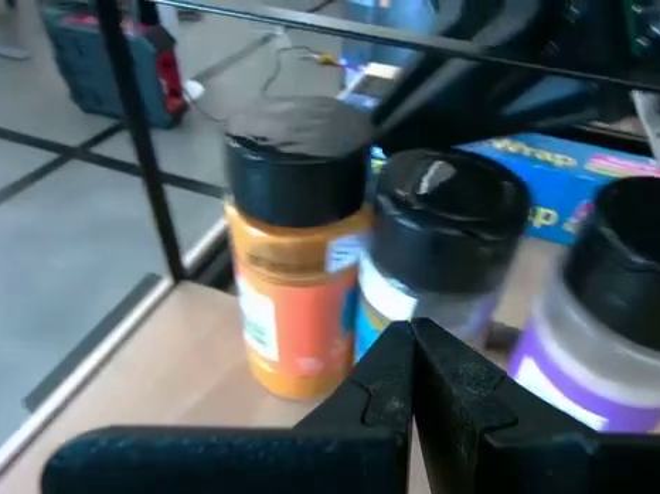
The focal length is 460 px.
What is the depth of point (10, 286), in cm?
130.0
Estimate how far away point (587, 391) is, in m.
0.117
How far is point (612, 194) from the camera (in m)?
0.112
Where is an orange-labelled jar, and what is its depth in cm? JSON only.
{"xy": [298, 214], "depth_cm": 13.2}
